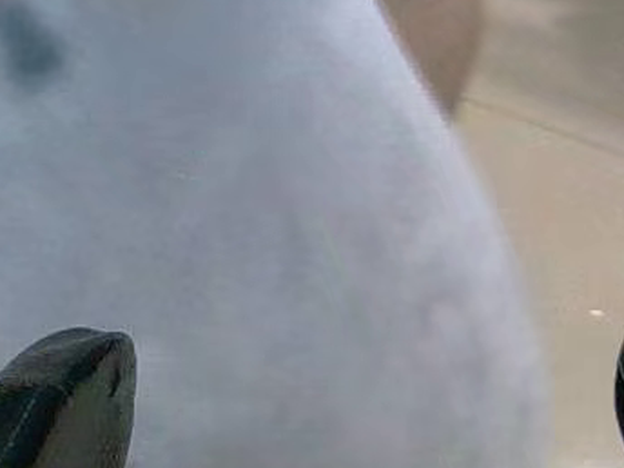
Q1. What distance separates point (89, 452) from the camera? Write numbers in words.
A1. Eight centimetres

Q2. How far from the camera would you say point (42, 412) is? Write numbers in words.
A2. Seven centimetres

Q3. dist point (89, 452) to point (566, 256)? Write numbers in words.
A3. Eighty-six centimetres

